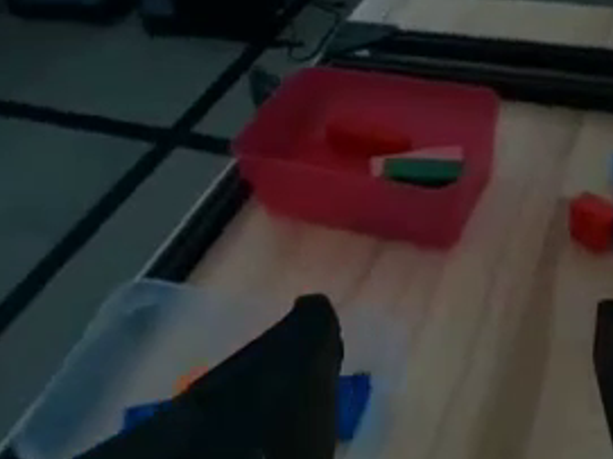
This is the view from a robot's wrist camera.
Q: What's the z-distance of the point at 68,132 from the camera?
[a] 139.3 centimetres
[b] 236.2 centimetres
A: [b] 236.2 centimetres
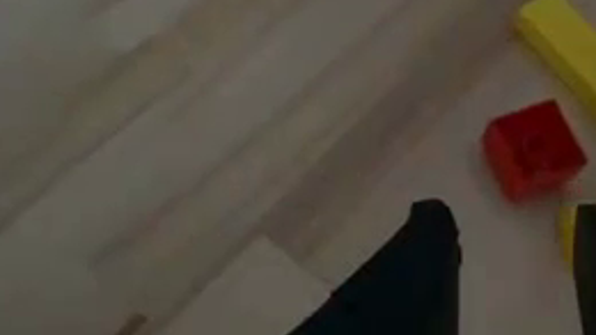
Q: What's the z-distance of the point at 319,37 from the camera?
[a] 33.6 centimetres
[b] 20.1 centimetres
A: [a] 33.6 centimetres
